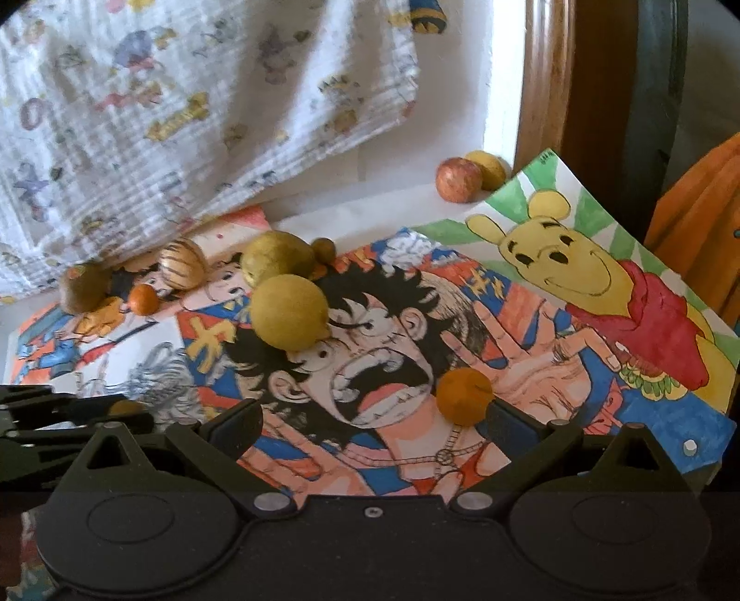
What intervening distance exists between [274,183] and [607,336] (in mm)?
361

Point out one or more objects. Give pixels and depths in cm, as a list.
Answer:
- yellow fruit [486,168]: 44.0 cm
- small orange fruit [464,395]: 20.1 cm
- tan fruit [124,407]: 18.8 cm
- red apple [459,179]: 41.4 cm

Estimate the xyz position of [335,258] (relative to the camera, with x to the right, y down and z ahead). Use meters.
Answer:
(-0.039, -0.061, 0.347)

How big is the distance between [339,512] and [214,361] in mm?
231

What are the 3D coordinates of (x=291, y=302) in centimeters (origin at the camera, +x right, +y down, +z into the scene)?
(-5.7, -1.1, 23.7)

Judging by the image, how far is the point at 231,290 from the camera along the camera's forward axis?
32.1cm

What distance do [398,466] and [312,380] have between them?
89 millimetres

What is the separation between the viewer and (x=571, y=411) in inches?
7.69

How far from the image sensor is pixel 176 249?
0.961 feet

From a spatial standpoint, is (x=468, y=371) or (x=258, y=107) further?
(x=258, y=107)

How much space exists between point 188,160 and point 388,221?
244 millimetres

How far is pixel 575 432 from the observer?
0.256 feet

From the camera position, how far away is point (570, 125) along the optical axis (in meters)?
0.36

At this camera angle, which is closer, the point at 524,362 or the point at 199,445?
the point at 199,445

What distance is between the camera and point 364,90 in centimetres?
33.5

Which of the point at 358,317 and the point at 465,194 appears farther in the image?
the point at 465,194

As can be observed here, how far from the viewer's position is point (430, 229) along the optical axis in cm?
38.7

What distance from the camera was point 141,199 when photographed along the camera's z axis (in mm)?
290
